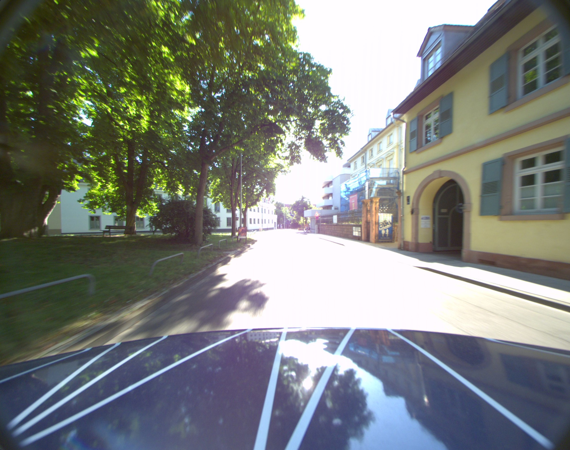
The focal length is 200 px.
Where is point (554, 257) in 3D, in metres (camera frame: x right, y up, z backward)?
(7.14, -0.80, -5.31)

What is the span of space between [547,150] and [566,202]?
1574 millimetres

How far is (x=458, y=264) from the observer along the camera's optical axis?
26.5 feet

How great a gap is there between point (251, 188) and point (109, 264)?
2097 cm

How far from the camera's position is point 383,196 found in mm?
24482

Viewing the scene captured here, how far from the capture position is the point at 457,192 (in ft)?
34.9

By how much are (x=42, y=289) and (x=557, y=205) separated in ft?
41.9

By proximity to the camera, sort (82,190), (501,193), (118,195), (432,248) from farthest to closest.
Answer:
(82,190), (118,195), (432,248), (501,193)

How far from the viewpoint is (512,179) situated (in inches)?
254

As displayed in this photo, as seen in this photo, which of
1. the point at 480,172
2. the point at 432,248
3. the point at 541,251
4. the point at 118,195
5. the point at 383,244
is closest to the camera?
the point at 541,251

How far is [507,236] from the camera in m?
6.40

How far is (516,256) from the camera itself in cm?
616

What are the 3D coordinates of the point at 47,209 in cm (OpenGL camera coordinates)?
(-1901, 144, -1595)

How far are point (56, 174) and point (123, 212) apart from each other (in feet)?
36.0

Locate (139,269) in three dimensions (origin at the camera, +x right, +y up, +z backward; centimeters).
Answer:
(-474, -137, -650)

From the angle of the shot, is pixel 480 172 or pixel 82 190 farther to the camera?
pixel 82 190

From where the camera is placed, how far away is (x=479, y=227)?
7294 millimetres

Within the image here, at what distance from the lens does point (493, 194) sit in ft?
22.2

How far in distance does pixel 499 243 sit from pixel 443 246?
4199 millimetres

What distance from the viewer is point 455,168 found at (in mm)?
8293

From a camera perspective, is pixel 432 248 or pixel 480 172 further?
pixel 432 248

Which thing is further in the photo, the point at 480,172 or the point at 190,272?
the point at 480,172

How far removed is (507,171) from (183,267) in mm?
11091
